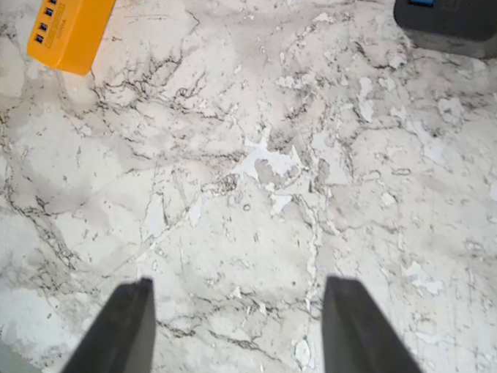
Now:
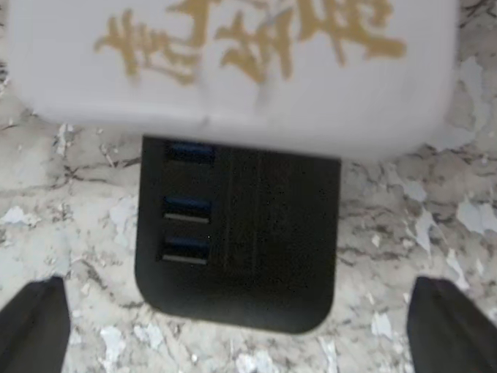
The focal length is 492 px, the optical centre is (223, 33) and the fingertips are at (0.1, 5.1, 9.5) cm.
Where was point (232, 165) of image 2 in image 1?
out of view
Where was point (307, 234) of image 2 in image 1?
out of view
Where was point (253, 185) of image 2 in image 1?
out of view
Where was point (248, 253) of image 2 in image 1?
[456, 2]
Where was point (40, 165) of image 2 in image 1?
out of view
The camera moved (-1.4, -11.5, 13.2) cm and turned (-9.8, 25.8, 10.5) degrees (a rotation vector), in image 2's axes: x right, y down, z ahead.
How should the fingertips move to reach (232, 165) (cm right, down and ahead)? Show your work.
In image 1: out of view, so can't triangulate
Depth ≈ 11.8 cm
Right of the camera ≈ 0.2 cm
Down from the camera ≈ 2.9 cm
From the fingertips = (right, down, depth) − fingertips = (0.2, 2.9, 11.8) − (0.1, 5.1, 9.5) = (0.1, -2.2, 2.3) cm
Between the fingers? no
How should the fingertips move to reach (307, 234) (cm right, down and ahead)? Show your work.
In image 1: out of view, so can't triangulate
Depth ≈ 11.6 cm
Right of the camera ≈ 2.0 cm
Down from the camera ≈ 4.4 cm
From the fingertips = (right, down, depth) − fingertips = (2.0, 4.4, 11.6) − (0.1, 5.1, 9.5) = (1.9, -0.7, 2.1) cm
Between the fingers? no
